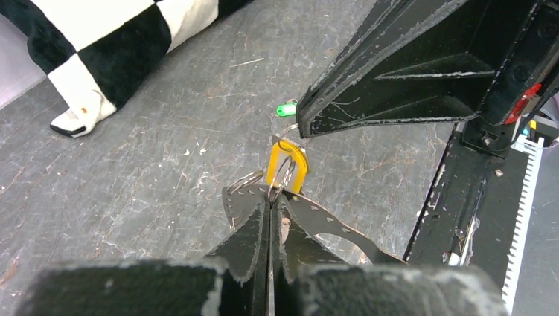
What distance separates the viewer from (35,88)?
1.939 feet

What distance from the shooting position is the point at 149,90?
0.588 metres

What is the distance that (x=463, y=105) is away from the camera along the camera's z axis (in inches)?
5.83

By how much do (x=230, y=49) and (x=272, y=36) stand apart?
0.094 meters

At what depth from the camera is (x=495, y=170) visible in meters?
0.488

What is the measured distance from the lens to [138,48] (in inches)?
20.39

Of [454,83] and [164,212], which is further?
[164,212]

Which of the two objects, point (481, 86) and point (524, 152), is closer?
point (481, 86)

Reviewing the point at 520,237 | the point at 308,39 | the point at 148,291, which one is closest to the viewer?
the point at 148,291

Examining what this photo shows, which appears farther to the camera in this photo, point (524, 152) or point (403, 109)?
point (524, 152)

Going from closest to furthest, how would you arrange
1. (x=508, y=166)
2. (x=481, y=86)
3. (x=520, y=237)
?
(x=481, y=86)
(x=520, y=237)
(x=508, y=166)

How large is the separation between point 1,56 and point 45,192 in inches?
11.27

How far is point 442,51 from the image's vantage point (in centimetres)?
13.2

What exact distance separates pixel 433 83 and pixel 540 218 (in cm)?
43.5

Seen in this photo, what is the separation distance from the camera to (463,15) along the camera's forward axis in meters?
0.122

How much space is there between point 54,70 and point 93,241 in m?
0.282

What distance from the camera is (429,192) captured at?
0.474 metres

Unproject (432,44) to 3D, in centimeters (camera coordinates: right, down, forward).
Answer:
(6.0, -4.5, 12.7)

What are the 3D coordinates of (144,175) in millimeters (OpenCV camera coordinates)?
(-205, 27, 485)

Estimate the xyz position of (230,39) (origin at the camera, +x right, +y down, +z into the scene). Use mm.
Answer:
(-103, -249, 671)

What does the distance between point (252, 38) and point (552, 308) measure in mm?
643

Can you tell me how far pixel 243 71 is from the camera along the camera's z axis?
2.020ft

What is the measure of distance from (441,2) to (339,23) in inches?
25.49
